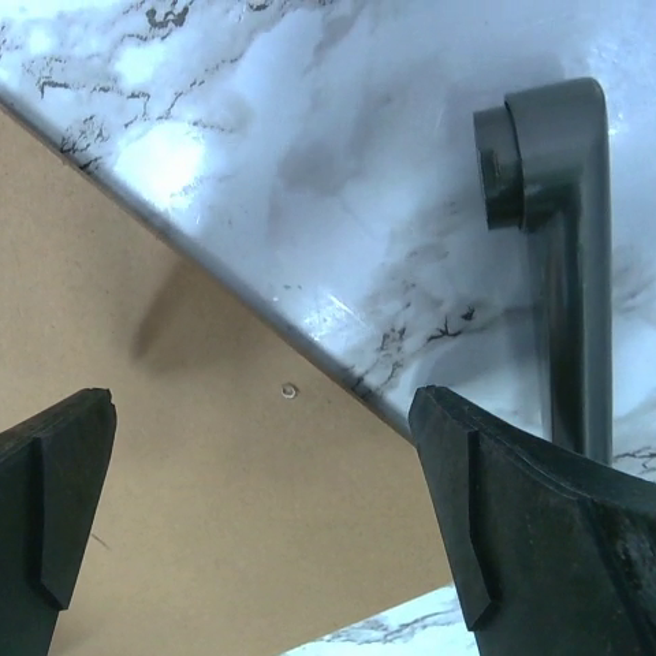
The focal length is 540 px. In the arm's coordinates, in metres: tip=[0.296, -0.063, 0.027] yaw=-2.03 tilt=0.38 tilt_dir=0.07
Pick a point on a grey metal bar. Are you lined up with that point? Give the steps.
Grey metal bar: at (555, 274)
Spot straight below the gripper: (273, 375)
Offset right in the picture ≈ 0.065 m
Offset up in the picture ≈ 0.045 m
Picture right, in the arm's axes = (cos(yaw), sin(yaw)) = (cos(-2.03), sin(-2.03)) = (-0.443, -0.896)
Picture up, in the arm's axes = (-sin(yaw), cos(yaw)) = (0.896, -0.443)
Move = offset right × picture right + offset up × picture up = 0.065 × (-0.443, -0.896) + 0.045 × (0.896, -0.443) = (0.012, -0.078) m
Goal = tip + move = (0.296, -0.063) + (0.012, -0.078) = (0.308, -0.141) m
Length of the move = √(0.012² + (-0.078)²) = 0.079 m
Lined up (within 0.02 m)? 0.079 ≥ 0.02, so no
